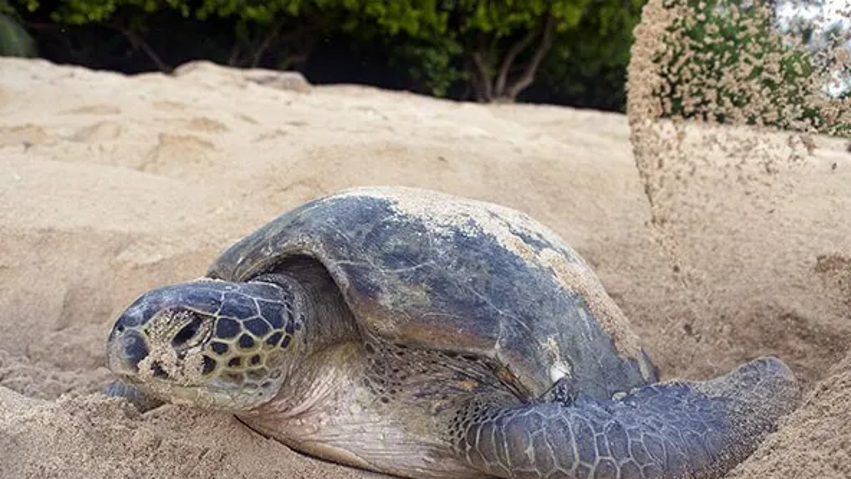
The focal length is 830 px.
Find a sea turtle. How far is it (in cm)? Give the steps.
Pixel: (440, 354)
Opposite edges: (141, 297), (785, 412)
Size in the image = √((785 - 141)² + (412 - 297)²) = 654 px
True size ≈ 95.0 cm
Depth = focal length · true size / size in the image = 830 · 95.0 / 654 = 120.6 cm
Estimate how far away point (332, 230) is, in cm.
124.4
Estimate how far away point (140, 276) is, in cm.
165.5
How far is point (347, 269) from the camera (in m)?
1.201
